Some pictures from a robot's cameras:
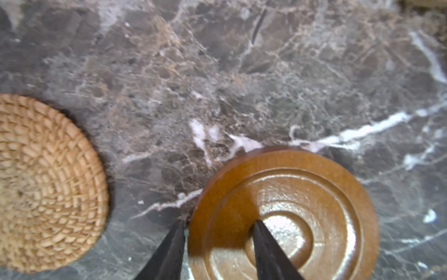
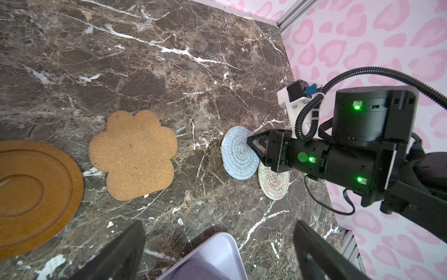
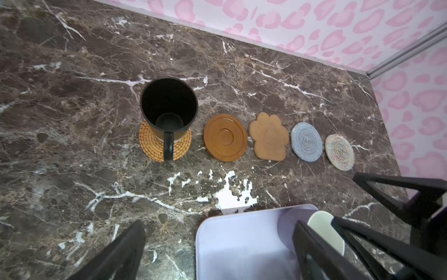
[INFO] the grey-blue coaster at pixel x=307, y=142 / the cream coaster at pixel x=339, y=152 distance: 0.114 meters
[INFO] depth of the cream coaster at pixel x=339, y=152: 0.462 meters
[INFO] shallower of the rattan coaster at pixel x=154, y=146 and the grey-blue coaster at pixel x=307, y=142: the rattan coaster
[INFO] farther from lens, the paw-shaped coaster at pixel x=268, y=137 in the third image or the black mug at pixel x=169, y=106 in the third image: the paw-shaped coaster
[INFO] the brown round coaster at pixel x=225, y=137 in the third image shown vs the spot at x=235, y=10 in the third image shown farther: the spot at x=235, y=10 in the third image shown
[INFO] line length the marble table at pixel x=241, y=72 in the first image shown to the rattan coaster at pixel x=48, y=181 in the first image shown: 0.129 meters
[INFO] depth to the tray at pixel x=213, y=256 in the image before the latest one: 0.265 meters
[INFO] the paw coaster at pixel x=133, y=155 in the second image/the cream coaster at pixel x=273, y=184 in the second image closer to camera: the paw coaster
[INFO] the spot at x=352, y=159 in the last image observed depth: 0.469 meters
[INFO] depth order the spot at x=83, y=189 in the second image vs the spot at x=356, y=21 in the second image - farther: the spot at x=356, y=21 in the second image
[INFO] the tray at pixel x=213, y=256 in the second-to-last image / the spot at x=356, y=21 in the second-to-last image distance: 0.652 meters
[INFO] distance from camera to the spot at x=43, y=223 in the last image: 0.245 meters
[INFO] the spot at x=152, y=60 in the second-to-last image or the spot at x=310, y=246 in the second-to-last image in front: the spot at x=310, y=246 in the second-to-last image
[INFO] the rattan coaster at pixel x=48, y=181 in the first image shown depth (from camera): 0.094 meters
